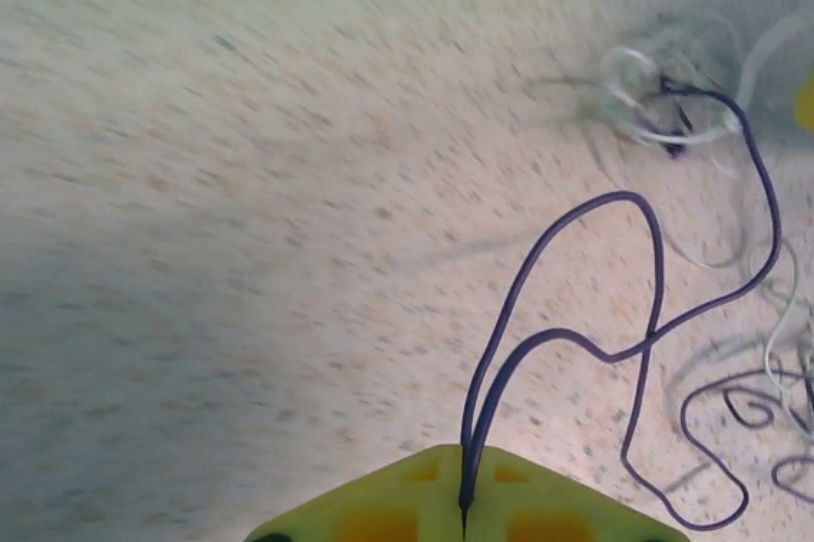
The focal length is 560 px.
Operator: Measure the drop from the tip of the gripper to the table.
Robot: roughly 82 millimetres
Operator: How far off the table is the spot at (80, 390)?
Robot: roughly 0 millimetres
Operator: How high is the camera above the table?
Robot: roughly 174 millimetres
